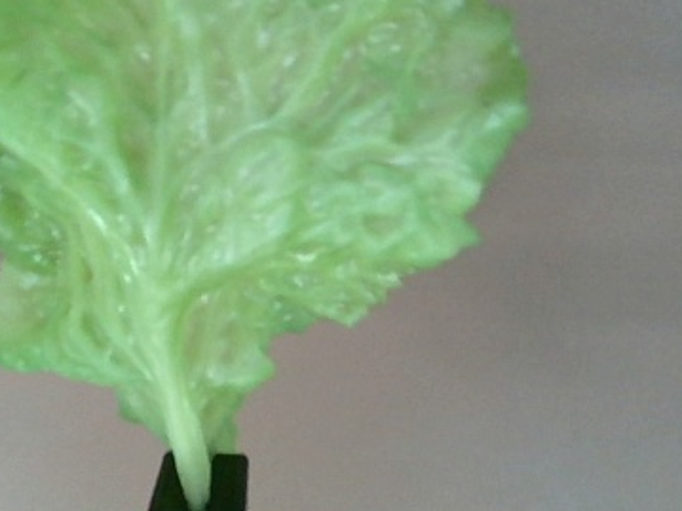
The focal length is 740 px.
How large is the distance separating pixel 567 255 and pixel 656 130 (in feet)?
0.182

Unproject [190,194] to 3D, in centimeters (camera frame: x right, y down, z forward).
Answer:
(-2.8, -1.1, 13.6)

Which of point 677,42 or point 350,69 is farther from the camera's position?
point 677,42

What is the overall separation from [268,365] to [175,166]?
0.051 meters

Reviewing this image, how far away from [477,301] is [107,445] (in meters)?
0.179

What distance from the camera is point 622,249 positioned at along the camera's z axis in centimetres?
29.4

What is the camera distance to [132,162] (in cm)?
13.2

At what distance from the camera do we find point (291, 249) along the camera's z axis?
0.483 ft

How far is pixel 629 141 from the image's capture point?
0.894 ft

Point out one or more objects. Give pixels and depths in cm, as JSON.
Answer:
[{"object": "lettuce leaf", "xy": [196, 113], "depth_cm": 13.3}]

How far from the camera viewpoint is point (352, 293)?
0.161 meters

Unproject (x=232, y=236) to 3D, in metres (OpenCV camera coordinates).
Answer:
(-0.021, -0.004, 0.140)

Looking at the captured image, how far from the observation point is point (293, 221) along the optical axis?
5.63 inches

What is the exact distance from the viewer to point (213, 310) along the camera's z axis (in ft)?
0.485

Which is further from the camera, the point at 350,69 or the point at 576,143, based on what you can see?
the point at 576,143

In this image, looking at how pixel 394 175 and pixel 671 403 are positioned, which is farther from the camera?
pixel 671 403

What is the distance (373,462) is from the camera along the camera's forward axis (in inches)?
13.50

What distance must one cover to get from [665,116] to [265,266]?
0.184 meters
